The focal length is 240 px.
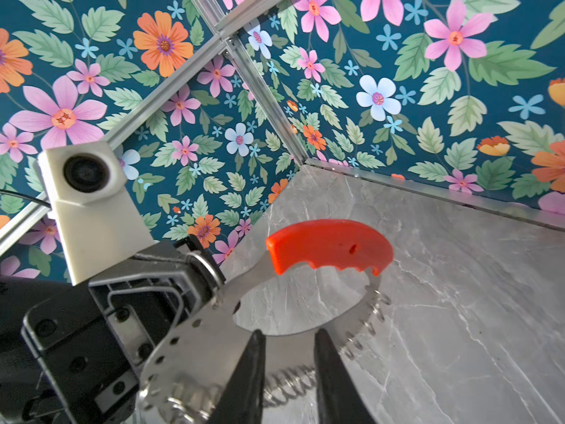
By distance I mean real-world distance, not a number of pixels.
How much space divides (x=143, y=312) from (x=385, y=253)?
138 millimetres

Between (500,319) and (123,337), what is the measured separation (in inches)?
16.12

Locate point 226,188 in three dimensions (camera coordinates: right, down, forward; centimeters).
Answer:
(-16.7, -6.6, 71.8)

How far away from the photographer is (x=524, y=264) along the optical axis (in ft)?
1.047

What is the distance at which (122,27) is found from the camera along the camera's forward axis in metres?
0.487

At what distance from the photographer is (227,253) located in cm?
78.1

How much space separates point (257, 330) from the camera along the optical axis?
0.091 m

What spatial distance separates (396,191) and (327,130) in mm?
223

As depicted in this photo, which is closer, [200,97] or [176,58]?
[176,58]

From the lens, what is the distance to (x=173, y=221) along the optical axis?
662 millimetres

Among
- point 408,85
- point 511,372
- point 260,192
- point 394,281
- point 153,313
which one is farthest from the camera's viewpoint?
point 260,192

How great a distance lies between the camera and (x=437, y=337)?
0.330m

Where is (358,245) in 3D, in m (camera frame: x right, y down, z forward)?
(0.041, 0.016, 0.126)

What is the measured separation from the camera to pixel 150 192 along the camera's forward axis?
2.000 ft

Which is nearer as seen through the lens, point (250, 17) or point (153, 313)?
point (153, 313)

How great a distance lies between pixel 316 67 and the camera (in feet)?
1.544

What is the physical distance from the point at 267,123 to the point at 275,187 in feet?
0.653

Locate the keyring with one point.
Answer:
(329, 246)
